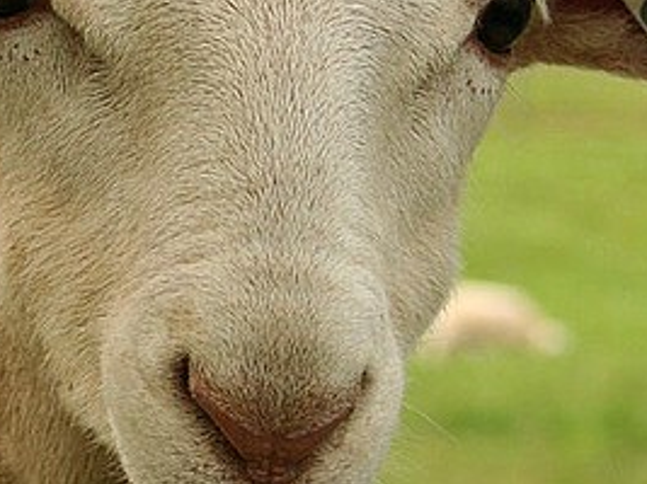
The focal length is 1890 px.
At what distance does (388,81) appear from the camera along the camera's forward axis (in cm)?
238

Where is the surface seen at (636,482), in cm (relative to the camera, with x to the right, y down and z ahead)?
(145, 112, 879)

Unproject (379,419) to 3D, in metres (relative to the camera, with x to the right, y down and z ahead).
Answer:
(0.06, 0.20, 2.16)

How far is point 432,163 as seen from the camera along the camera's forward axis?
8.27 ft

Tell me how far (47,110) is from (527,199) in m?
19.4

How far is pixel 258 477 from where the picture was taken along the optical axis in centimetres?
208

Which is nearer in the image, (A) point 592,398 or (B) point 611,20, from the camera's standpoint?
(B) point 611,20

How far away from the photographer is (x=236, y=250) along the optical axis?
2102 mm

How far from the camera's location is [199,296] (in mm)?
2069

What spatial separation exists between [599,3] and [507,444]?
6.57m

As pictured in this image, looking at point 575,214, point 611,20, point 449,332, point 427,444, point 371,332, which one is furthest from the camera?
point 575,214

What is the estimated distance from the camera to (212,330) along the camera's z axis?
80.1 inches

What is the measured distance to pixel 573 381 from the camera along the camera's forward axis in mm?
10801

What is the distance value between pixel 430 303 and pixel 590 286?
1454 cm

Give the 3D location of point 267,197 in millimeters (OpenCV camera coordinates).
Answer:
(-64, -51, 2156)

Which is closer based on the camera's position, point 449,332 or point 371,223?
point 371,223

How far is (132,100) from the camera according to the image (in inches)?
92.2

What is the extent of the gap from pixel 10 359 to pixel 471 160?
2.32 ft

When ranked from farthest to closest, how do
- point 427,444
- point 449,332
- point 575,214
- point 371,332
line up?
point 575,214
point 449,332
point 427,444
point 371,332

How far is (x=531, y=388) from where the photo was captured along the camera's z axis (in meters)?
10.6

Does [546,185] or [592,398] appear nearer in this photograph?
[592,398]

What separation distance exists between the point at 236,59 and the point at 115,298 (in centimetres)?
32

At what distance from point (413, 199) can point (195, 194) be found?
1.30ft
